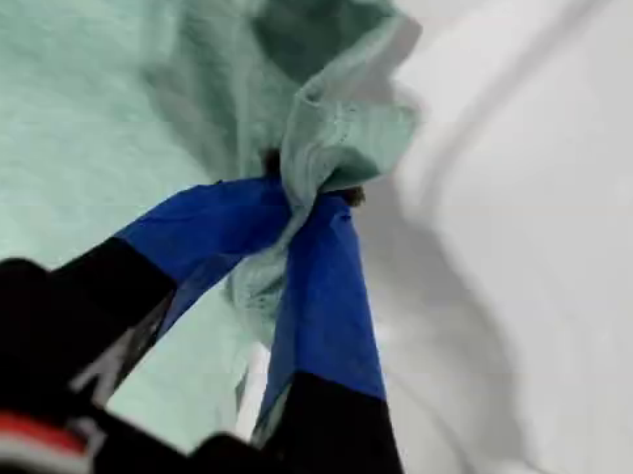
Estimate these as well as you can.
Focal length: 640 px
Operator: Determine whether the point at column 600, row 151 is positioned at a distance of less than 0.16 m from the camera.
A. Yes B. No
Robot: B
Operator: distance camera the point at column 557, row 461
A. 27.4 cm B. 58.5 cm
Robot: A
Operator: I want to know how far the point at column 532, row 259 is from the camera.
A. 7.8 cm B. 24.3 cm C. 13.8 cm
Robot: B
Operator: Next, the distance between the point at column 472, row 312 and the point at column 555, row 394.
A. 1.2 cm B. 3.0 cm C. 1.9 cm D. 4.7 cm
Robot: D
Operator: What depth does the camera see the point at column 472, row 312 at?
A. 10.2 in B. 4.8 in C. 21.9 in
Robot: A
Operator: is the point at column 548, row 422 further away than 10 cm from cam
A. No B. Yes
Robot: B
